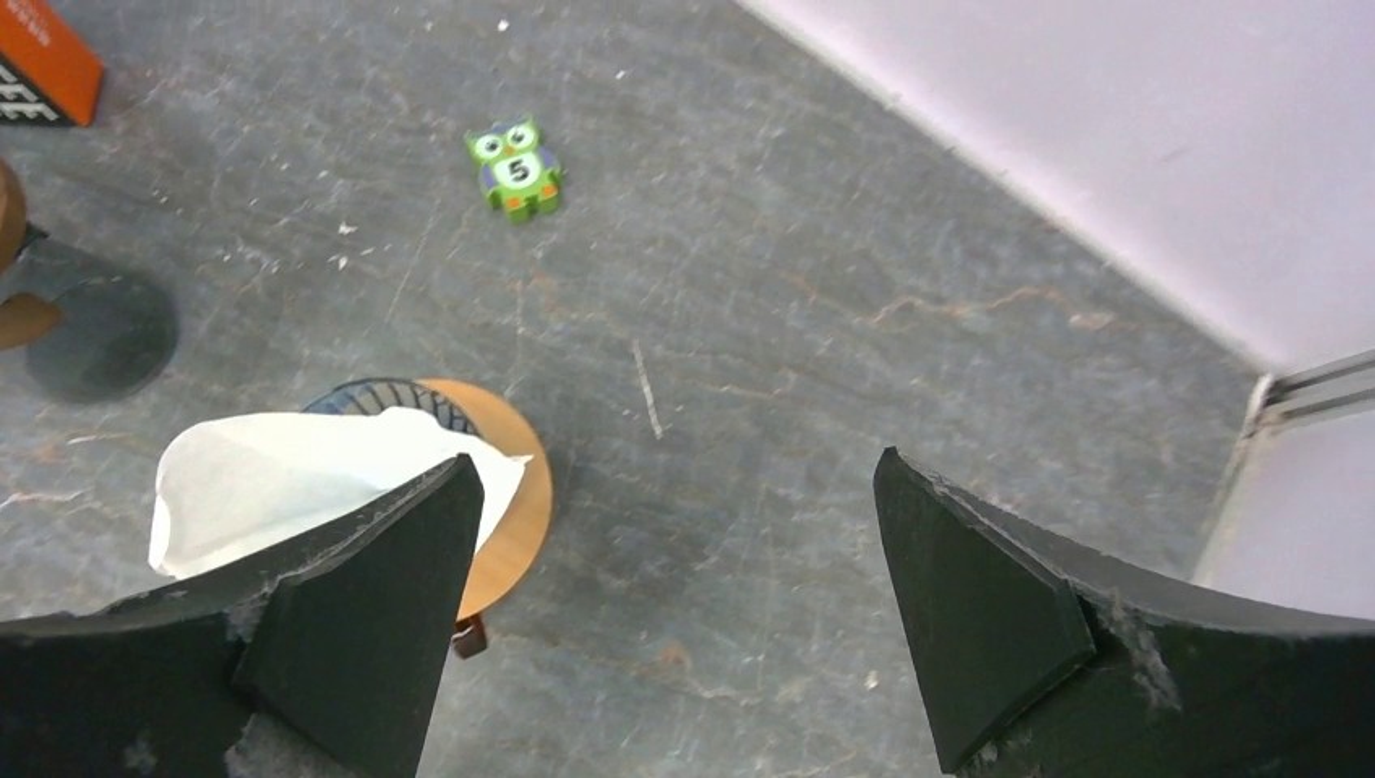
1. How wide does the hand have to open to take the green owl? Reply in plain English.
Maybe 0.052 meters.
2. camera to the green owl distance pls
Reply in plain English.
Its depth is about 0.481 meters.
